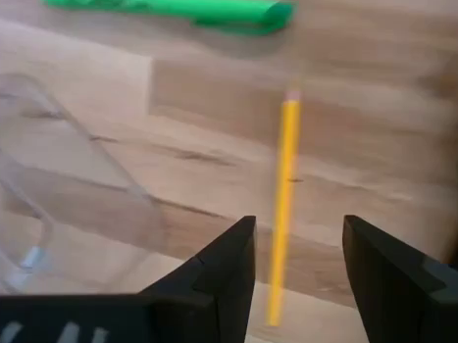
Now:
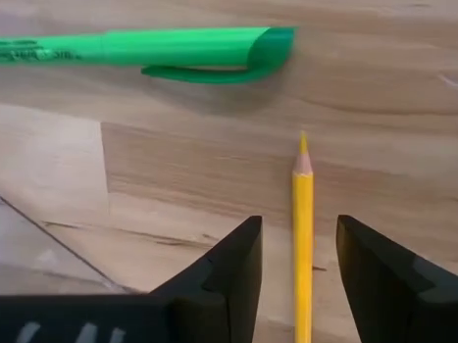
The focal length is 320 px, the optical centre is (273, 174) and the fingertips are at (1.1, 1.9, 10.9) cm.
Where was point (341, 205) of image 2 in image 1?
[314, 131]
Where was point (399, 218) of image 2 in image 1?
[353, 142]
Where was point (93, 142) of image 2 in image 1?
[144, 73]
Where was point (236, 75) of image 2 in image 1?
[253, 31]
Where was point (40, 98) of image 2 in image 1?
[112, 37]
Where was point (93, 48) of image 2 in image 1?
[164, 4]
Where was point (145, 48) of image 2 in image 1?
[199, 4]
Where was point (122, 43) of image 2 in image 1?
out of view
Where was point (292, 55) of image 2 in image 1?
[291, 19]
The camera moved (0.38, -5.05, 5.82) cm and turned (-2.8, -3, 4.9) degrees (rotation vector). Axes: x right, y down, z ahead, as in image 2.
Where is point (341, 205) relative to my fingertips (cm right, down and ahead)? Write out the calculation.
Same point in image 1: (314, 131)
Lens distortion: small
Corrected for the turn = (314, 131) rotated by (2.8, 3, -4.9) degrees = (327, 110)
Disparity in y = 110 - 205 = -95 px
Pixels from centre = 110 - 174 = -64 px
Depth = (focal length × move down - pixels from centre × move ahead) / disparity = (320 × (-5.05) - (-64) × 5.82) / (-95) = (-1616 - (-372.48)) / (-95) = -1243.52 / (-95) = 13.1 cm
Right of the camera = (x - centre x) × depth / focal length = (341 - 273) × 13.1 / 320 = 2.8 cm
Down from the camera = (y - centre y) × depth / focal length = (205 - 174) × 13.1 / 320 = 1.3 cm
Offset = (right, down, depth) - fingertips = (2.8, 1.3, 13.1) - (1.1, 1.9, 10.9) = (1.7, -0.6, 2.2) cm
Would the fingertips close on that exact spot? no
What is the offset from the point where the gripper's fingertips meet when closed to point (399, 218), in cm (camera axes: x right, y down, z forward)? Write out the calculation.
Same point in image 1: (353, 142)
Lens distortion: small
Corrected for the turn = (353, 142) rotated by (2.8, 3, -4.9) degrees = (368, 118)
Disparity in y = 118 - 218 = -100 px
Pixels from centre = 118 - 174 = -56 px
Depth = (focal length × move down - pixels from centre × move ahead) / disparity = (320 × (-5.05) - (-56) × 5.82) / (-100) = (-1616 - (-325.92)) / (-100) = -1290.08 / (-100) = 12.9 cm
Right of the camera = (x - centre x) × depth / focal length = (399 - 273) × 12.9 / 320 = 5.1 cm
Down from the camera = (y - centre y) × depth / focal length = (218 - 174) × 12.9 / 320 = 1.8 cm
Offset = (right, down, depth) - fingertips = (5.1, 1.8, 12.9) - (1.1, 1.9, 10.9) = (4.0, -0.1, 2.0) cm
Would the fingertips close on that exact spot? no
